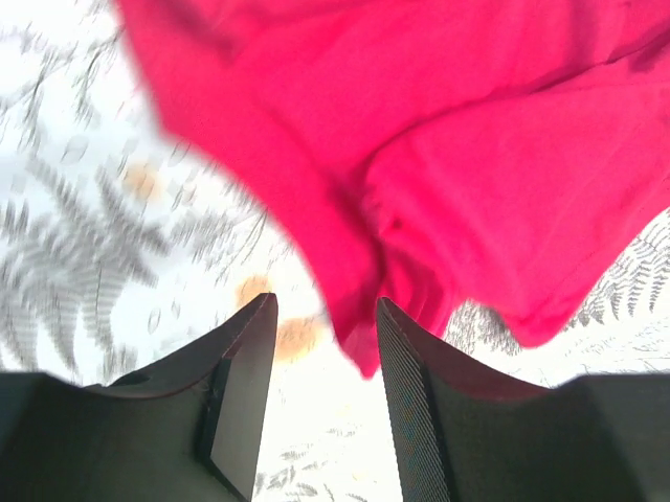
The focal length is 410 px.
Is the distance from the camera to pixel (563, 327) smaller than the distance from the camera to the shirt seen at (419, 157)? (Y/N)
N.
